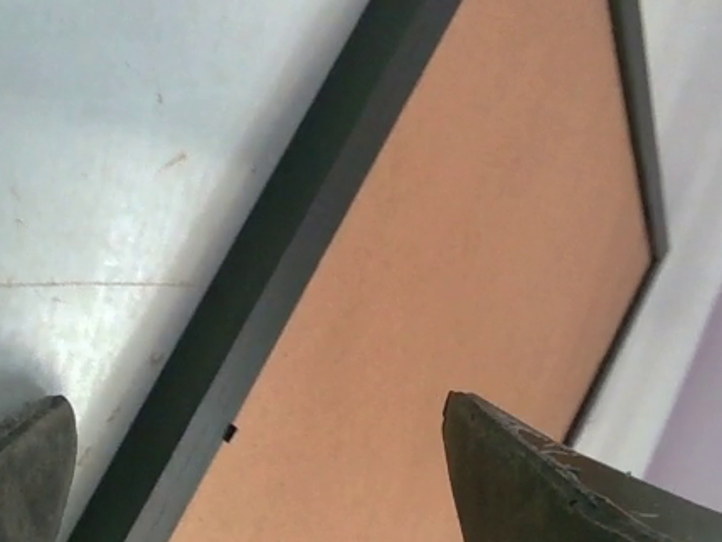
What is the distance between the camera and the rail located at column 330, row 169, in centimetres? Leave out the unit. 17.5
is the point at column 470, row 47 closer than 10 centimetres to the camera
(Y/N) N
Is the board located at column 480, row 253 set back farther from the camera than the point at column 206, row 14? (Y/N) Y
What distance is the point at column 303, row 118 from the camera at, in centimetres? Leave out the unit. 17.7
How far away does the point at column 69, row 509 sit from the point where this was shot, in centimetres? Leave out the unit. 14.6
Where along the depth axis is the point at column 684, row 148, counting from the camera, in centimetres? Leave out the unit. 49.3
